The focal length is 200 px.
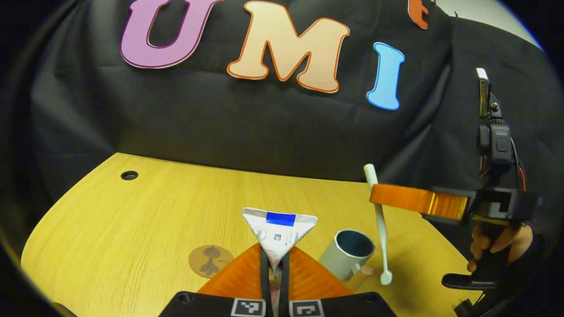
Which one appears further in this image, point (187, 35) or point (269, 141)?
point (269, 141)

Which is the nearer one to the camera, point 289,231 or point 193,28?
point 289,231

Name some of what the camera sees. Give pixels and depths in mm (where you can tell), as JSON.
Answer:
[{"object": "cup", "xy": [347, 253]}, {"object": "desk", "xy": [129, 227], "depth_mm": 298}, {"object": "round coaster", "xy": [210, 260], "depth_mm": 293}, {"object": "toothbrush", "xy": [380, 227]}, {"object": "toothpaste tube", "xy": [278, 232], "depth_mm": 132}]

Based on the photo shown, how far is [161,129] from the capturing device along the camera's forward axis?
54.7 centimetres

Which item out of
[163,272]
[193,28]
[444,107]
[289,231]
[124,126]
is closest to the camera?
[289,231]

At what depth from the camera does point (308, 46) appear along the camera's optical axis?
1.726 feet

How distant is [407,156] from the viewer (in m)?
0.747

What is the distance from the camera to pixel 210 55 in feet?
1.572

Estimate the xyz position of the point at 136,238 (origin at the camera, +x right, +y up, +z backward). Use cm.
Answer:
(-28.1, -17.6, -28.1)

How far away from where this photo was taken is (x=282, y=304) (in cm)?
6.7

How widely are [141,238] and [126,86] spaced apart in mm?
498

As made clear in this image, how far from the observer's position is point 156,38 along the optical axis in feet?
1.289

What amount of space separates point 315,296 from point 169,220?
0.397 meters

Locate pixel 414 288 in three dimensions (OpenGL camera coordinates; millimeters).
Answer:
(300, -326, -277)

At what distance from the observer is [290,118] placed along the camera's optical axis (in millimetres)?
626

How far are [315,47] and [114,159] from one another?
2.582 feet

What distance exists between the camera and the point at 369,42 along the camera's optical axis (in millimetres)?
552

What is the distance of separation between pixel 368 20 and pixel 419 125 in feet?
1.749
